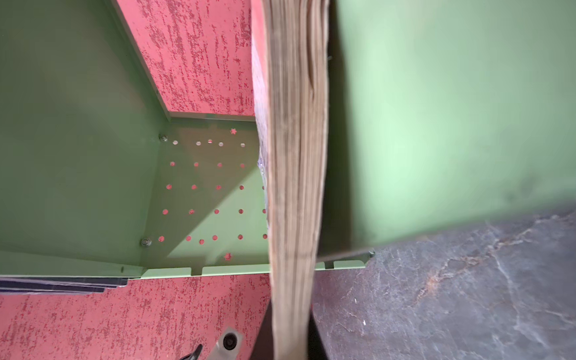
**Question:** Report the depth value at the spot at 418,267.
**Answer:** Roughly 20.9 centimetres from the viewpoint.

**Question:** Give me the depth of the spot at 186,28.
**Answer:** Maybe 37.1 centimetres.

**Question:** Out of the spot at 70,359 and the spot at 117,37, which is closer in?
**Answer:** The spot at 117,37 sits closer.

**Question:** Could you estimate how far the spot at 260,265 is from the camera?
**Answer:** It's roughly 25.4 centimetres from the lens.

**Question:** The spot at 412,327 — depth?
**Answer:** The camera is 21.6 centimetres from the spot at 412,327.

